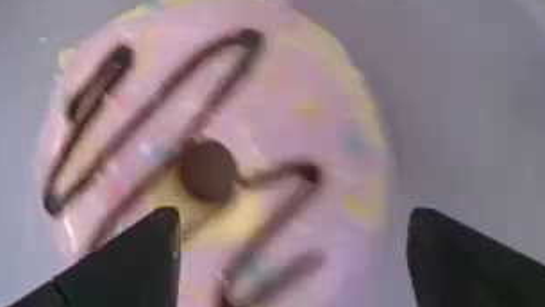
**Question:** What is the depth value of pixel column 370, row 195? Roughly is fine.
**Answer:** 13 cm

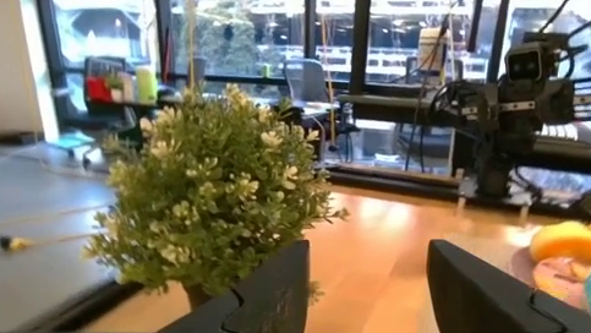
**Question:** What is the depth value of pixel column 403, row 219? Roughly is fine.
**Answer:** 67 cm

